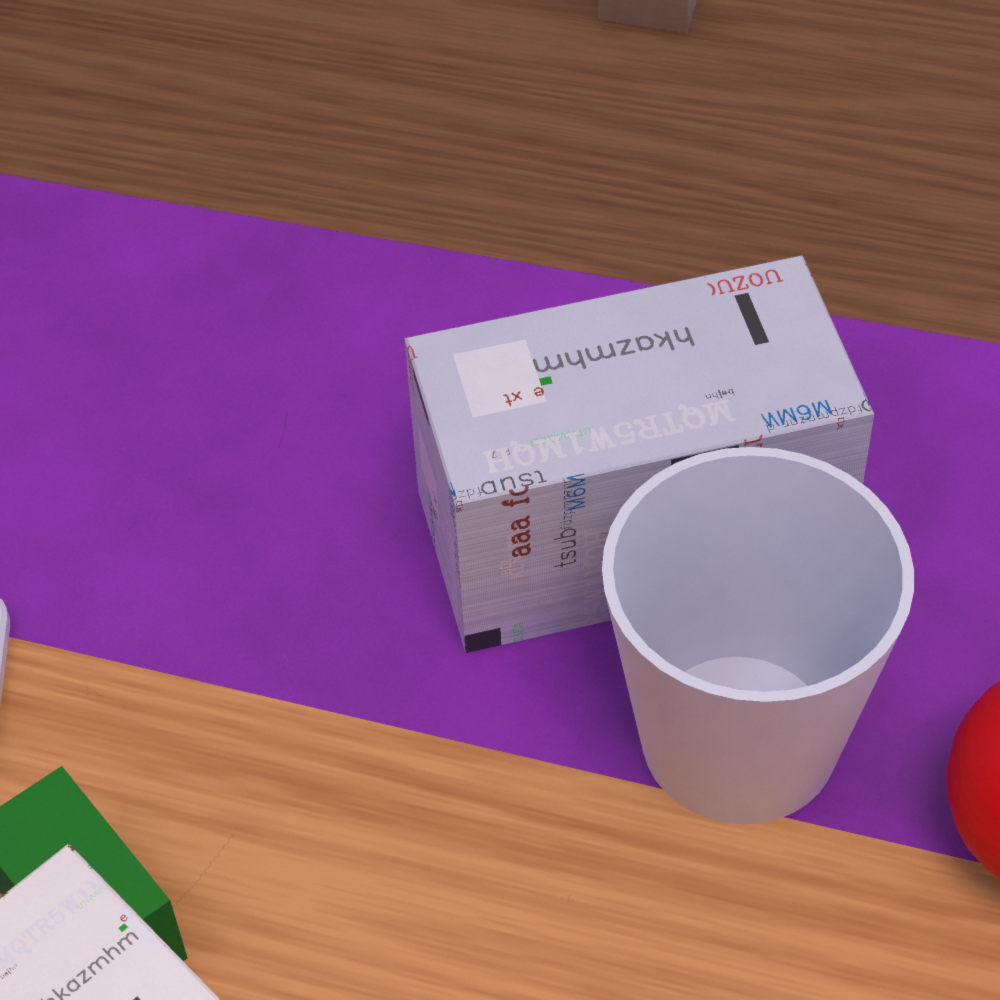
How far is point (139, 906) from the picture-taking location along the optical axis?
63.0 centimetres

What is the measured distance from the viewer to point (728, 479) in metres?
0.657

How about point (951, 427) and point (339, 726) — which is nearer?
point (339, 726)

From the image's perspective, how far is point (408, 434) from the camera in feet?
2.531

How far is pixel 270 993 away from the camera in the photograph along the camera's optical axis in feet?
2.139

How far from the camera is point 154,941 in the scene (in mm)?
476

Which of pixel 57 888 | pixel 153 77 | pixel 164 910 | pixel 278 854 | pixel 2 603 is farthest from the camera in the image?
pixel 153 77

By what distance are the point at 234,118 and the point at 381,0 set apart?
0.186 metres

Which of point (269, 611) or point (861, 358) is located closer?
point (269, 611)

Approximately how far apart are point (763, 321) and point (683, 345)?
0.026 m

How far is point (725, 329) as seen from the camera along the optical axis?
693 millimetres

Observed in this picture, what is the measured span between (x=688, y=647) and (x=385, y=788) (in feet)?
0.327

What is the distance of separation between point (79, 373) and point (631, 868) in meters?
0.262

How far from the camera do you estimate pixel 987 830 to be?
630mm

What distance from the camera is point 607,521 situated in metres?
0.682

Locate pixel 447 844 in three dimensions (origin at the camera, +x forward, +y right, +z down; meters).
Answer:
(0.678, -0.015, 0.100)

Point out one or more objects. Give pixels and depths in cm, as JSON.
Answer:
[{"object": "cup", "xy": [752, 616], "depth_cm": 69.6}]

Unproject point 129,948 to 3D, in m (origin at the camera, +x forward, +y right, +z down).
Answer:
(0.476, -0.075, 0.091)
